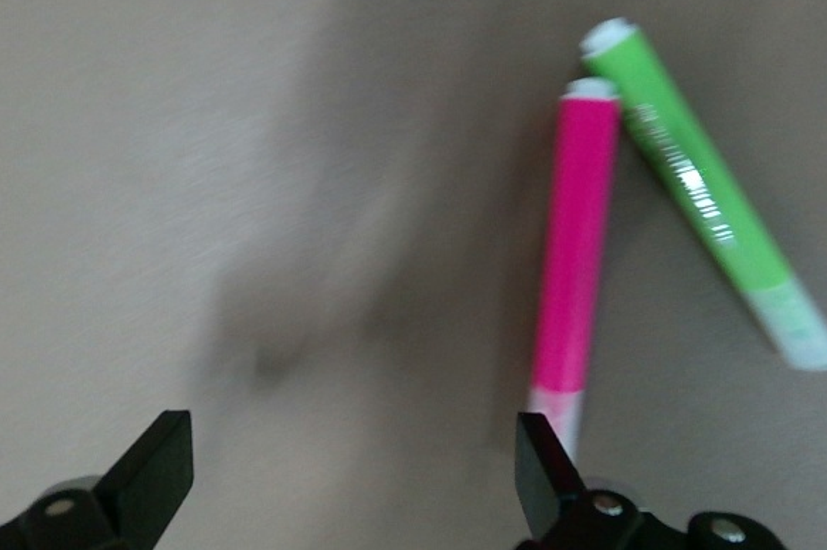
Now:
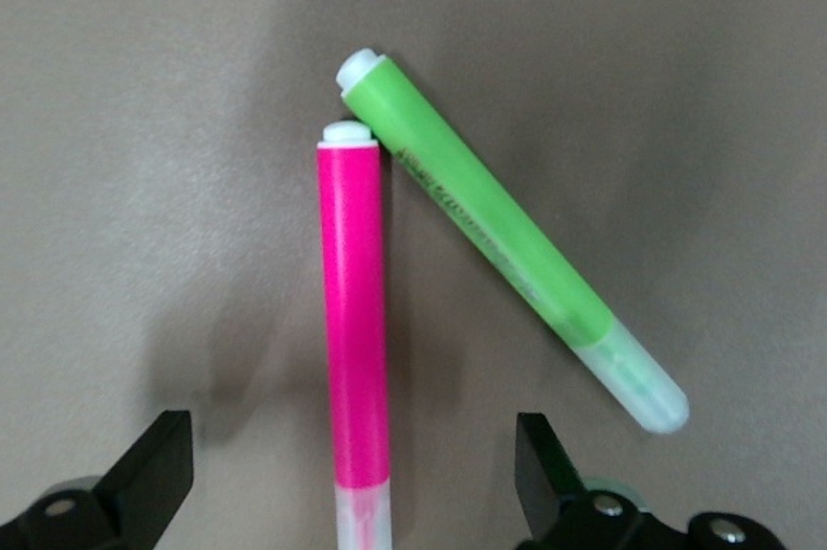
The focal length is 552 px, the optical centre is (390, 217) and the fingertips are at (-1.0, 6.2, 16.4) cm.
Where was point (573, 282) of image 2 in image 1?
[758, 235]
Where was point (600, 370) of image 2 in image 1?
[765, 312]
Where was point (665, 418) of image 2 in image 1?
[821, 359]
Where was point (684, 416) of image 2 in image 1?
out of view
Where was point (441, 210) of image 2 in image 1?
[652, 164]
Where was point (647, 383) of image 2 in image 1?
[810, 328]
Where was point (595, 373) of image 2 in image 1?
[758, 314]
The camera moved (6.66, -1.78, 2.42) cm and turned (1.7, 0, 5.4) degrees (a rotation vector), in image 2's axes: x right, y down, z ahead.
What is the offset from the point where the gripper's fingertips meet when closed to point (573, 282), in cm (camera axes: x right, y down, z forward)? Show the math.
In image 1: (758, 235)
Lens distortion: small
Corrected for the turn = (758, 235) rotated by (-1.7, 0, -5.4) degrees = (759, 217)
Shift in x = 759 - 573 = 186 px
Pixels from centre = 759 - 390 = 369 px
Depth = (focal length * move right - pixels from centre * move ahead) / shift = (552 * 6.66 - 369 * 2.42) / 186 = (3676.32 - 892.98) / 186 = 2783.34 / 186 = 15.0 cm
Right of the camera = (x - centre x) * depth / focal length = (573 - 390) * 15.0 / 552 = 5.0 cm
Down from the camera = (y - centre y) * depth / focal length = (282 - 217) * 15.0 / 552 = 1.8 cm
Offset = (right, down, depth) - fingertips = (5.0, 1.8, 15.0) - (-1.0, 6.2, 16.4) = (6.0, -4.4, -1.4) cm
Between the fingers? no
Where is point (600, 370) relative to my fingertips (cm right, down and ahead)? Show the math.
In image 1: (765, 312)
Lens distortion: small
Corrected for the turn = (765, 312) rotated by (-1.7, 0, -5.4) degrees = (775, 293)
Shift in x = 775 - 600 = 175 px
Pixels from centre = 775 - 390 = 385 px
Depth = (focal length * move right - pixels from centre * move ahead) / shift = (552 * 6.66 - 385 * 2.42) / 175 = (3676.32 - 931.7) / 175 = 2744.62 / 175 = 15.7 cm
Right of the camera = (x - centre x) * depth / focal length = (600 - 390) * 15.7 / 552 = 6.0 cm
Down from the camera = (y - centre y) * depth / focal length = (370 - 217) * 15.7 / 552 = 4.4 cm
Offset = (right, down, depth) - fingertips = (6.0, 4.4, 15.7) - (-1.0, 6.2, 16.4) = (7.0, -1.8, -0.7) cm
Between the fingers? no
